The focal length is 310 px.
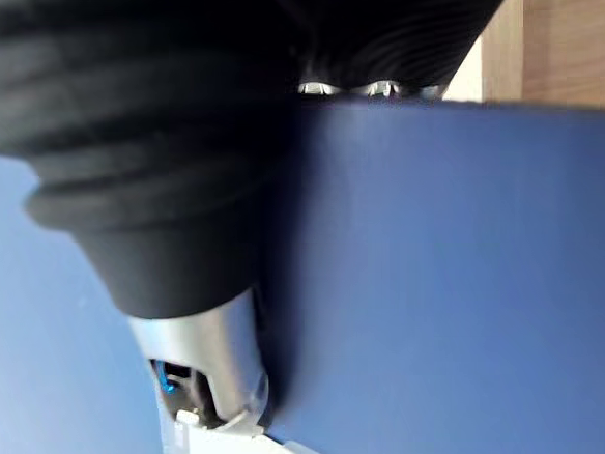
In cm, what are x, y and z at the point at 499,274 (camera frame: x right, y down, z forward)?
(5.0, 1.2, 8.0)

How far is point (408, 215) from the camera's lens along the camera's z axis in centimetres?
8.1

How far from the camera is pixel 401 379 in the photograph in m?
0.103

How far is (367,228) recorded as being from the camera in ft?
0.282

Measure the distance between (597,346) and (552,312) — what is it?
0.059 ft

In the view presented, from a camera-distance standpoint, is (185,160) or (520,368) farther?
(520,368)

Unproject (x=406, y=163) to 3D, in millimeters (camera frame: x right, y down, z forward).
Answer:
(23, -14, 72)

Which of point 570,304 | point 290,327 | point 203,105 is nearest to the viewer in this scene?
point 203,105

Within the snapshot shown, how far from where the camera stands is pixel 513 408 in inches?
3.52

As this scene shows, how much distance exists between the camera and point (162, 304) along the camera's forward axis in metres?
0.077

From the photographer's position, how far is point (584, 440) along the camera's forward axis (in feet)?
0.289

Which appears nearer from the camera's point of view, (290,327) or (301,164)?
(301,164)

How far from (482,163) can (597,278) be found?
0.125 ft

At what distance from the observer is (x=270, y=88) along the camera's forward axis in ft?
0.207

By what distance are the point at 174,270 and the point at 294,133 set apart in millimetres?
45

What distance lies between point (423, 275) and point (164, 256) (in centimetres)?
6.8

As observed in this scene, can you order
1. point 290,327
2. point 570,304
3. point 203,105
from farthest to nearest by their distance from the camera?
point 290,327 → point 570,304 → point 203,105

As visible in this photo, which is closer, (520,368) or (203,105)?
(203,105)

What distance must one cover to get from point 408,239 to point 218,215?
5.0 cm

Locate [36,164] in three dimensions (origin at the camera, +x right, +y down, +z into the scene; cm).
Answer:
(-5.0, -1.2, 5.6)

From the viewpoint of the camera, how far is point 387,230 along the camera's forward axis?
8.4 cm

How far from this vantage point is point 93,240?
0.067m

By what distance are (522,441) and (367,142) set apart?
101mm
